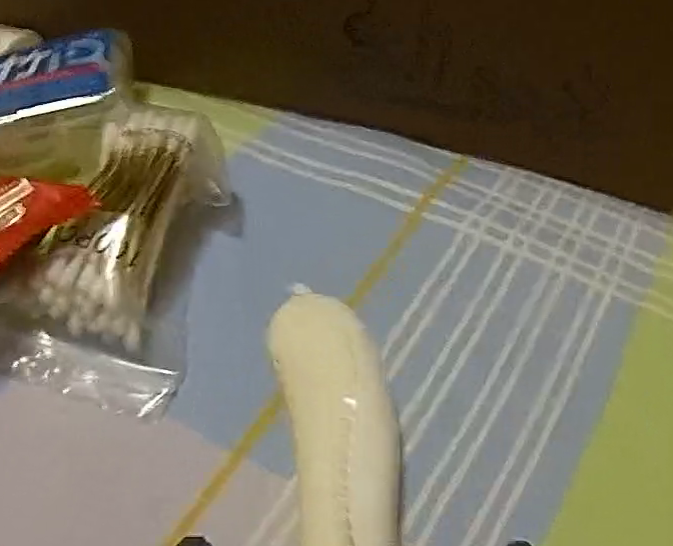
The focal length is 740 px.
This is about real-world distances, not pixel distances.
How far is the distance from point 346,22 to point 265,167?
5.6 centimetres

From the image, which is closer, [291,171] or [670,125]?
[670,125]

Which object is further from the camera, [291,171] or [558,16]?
[291,171]

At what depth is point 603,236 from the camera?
0.760 ft

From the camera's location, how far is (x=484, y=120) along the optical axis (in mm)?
246

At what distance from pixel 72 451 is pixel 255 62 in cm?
15.3

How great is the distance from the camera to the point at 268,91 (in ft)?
0.900

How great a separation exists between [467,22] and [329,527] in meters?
0.154

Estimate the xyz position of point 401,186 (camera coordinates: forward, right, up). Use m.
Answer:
(0.246, 0.021, 0.029)

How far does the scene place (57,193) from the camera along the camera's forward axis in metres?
0.201

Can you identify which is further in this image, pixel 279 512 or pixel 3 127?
pixel 3 127

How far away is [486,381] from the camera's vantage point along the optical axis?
194 millimetres

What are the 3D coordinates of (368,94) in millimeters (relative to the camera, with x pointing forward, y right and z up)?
(257, 11, 63)

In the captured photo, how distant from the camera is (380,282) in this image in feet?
0.715

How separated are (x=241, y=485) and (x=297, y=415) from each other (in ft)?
0.072

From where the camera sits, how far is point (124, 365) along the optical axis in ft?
0.650

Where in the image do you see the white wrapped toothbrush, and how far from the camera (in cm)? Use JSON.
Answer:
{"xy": [347, 489], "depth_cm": 15.8}

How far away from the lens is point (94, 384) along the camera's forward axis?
0.195 metres
